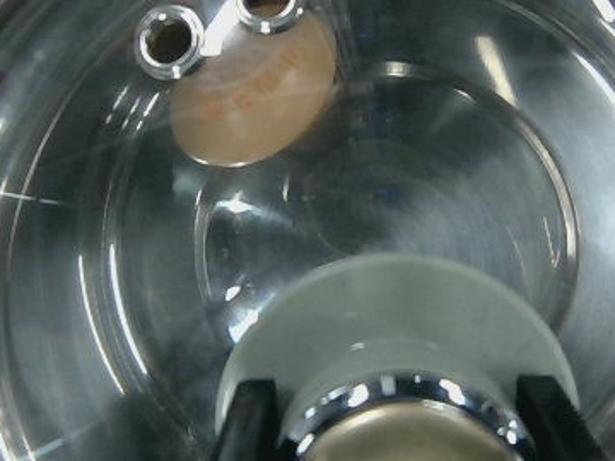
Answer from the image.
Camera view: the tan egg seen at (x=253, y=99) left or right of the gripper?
left
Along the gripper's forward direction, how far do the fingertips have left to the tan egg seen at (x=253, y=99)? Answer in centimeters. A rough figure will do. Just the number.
9
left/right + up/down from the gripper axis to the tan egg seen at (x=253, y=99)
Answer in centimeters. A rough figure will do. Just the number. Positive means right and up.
-4, 6
